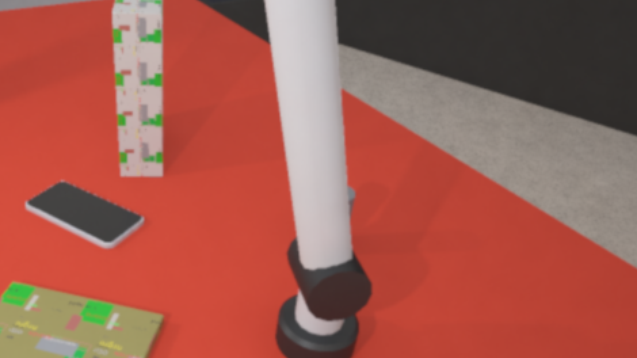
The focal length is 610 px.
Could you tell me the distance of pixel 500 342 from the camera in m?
0.637

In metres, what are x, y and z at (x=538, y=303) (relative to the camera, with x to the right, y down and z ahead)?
(0.227, 0.132, 0.696)

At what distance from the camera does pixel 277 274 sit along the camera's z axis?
2.195 feet

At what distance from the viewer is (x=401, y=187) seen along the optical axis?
0.857 meters

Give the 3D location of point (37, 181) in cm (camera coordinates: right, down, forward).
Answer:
(-36.9, 0.2, 75.0)

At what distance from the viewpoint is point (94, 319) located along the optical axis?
1.818ft

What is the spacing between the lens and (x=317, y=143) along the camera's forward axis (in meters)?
0.441

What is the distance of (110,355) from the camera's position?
52.2cm

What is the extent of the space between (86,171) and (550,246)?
59.1 centimetres

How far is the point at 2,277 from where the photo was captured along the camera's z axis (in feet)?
1.954

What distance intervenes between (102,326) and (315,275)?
21.2 centimetres

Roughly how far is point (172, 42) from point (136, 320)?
787 millimetres

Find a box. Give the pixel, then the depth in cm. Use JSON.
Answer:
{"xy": [138, 75], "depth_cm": 71.5}

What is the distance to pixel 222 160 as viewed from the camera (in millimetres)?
855

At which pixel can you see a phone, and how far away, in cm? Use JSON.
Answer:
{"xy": [86, 214], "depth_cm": 69.3}
